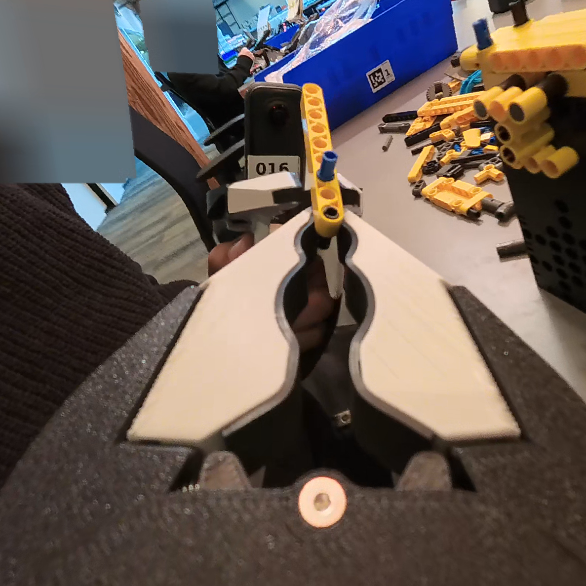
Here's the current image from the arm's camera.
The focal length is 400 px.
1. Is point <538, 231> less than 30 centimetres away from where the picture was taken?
yes
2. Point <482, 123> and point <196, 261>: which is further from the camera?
point <196, 261>
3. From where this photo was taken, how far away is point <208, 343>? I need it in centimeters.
around 8 centimetres
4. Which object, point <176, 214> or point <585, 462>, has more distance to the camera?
point <176, 214>
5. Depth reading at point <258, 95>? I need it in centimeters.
around 27 centimetres
